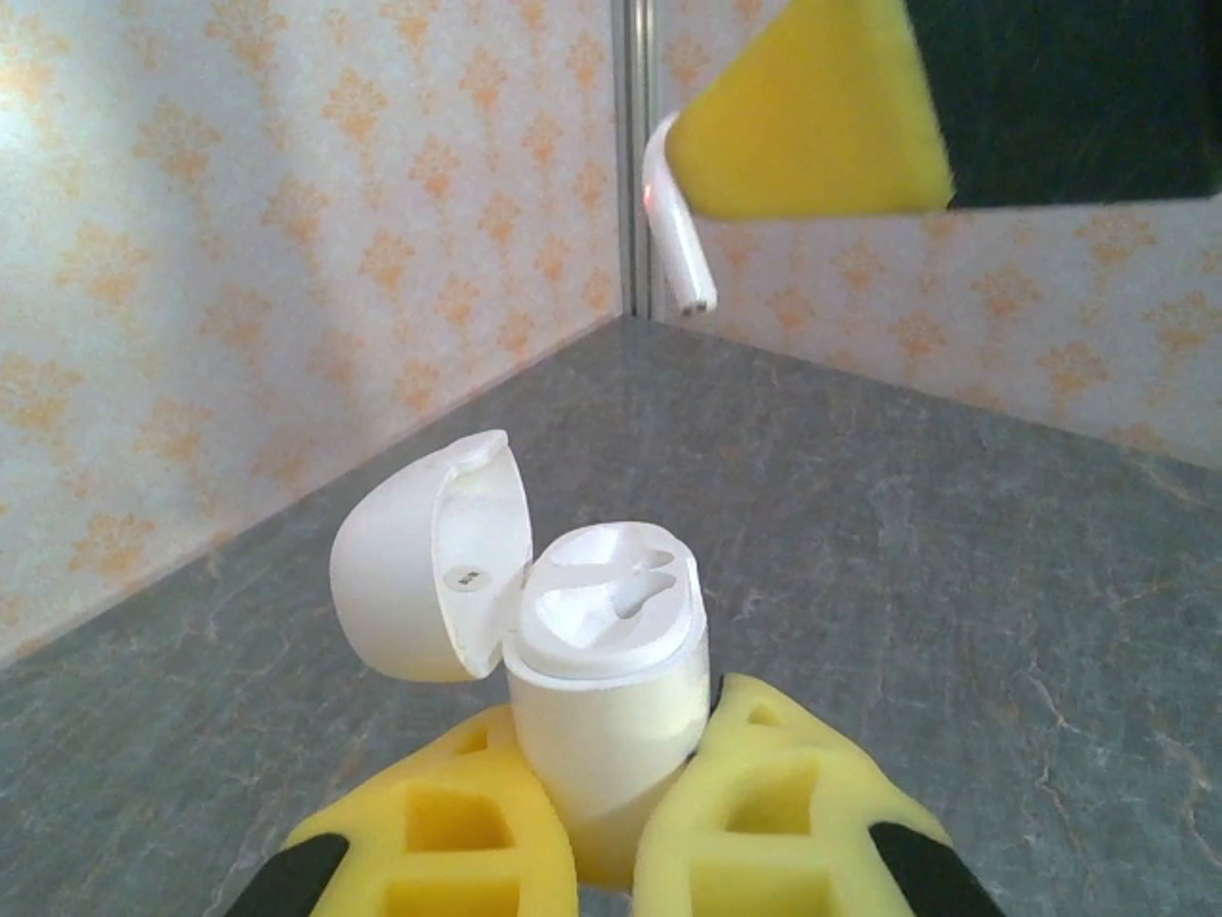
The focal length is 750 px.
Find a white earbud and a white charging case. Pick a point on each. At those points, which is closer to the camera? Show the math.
White earbud: pixel (678, 230), depth ~ 11.2 cm
White charging case: pixel (602, 669), depth ~ 6.9 cm
Compare the depths: 6.9 < 11.2
Closer: white charging case
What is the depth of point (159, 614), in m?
0.53
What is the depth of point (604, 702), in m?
0.07
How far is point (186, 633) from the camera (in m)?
0.51
